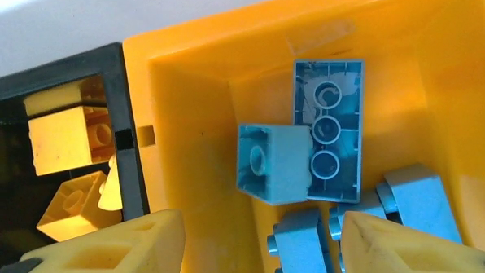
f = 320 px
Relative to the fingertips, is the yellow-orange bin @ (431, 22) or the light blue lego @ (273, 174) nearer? The light blue lego.
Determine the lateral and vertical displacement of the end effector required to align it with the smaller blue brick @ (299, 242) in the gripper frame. Right: 1.6 centimeters; down: 4.1 centimeters.
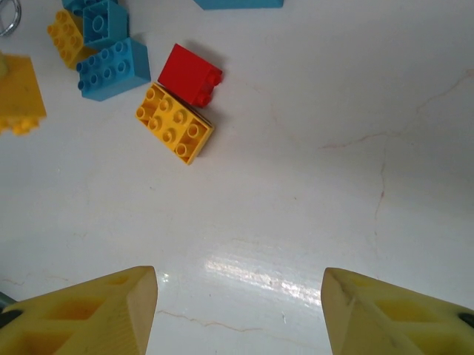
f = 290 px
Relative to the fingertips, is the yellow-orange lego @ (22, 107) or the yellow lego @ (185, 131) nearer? The yellow lego.
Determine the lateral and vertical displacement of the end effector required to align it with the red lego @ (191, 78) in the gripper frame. Left: 3.4 centimeters; up: 4.3 centimeters.
